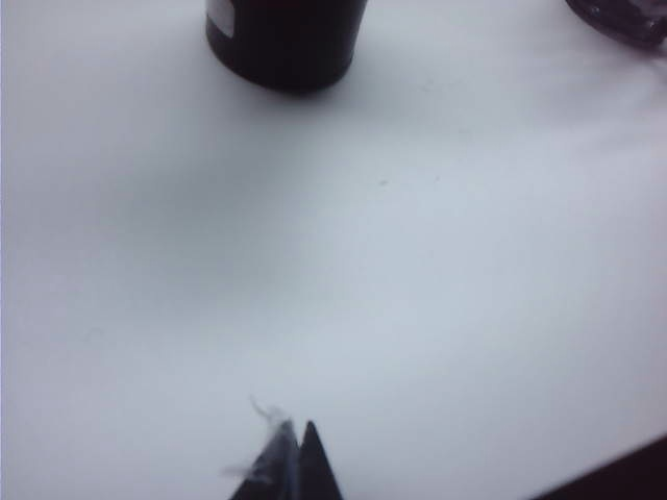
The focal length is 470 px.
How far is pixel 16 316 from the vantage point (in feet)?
0.419

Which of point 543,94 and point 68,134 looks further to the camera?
point 543,94

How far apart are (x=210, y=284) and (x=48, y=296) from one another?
43mm

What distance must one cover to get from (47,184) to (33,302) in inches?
1.62

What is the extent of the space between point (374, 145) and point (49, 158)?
116 millimetres

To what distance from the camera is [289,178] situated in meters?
0.174

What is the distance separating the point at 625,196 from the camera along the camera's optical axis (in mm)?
212

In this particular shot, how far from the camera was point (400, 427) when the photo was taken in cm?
13.6

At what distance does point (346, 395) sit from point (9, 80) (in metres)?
0.161

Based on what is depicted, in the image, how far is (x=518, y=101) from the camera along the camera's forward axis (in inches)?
9.12

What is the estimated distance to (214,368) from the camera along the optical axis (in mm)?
132

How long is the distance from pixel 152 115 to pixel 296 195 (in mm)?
61

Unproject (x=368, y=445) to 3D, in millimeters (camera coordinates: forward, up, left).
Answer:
(131, -54, -7)

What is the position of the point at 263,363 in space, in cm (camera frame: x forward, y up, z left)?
(13.6, -3.2, 2.3)

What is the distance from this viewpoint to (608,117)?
242 millimetres

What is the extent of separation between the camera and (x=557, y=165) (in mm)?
213

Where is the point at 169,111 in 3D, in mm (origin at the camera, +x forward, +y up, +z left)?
(178, 52, 65)

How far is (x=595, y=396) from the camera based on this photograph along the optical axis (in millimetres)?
156

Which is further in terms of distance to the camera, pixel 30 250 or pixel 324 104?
pixel 324 104

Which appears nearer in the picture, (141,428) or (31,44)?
(141,428)
